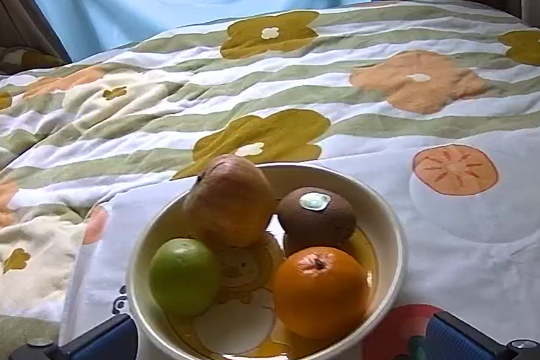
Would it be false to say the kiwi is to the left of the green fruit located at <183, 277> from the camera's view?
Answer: Yes.
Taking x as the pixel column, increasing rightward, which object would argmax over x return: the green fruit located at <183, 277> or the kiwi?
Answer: The kiwi.
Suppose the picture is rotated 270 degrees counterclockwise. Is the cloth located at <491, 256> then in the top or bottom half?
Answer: Bottom.
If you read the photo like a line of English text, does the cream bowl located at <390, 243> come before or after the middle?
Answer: After.
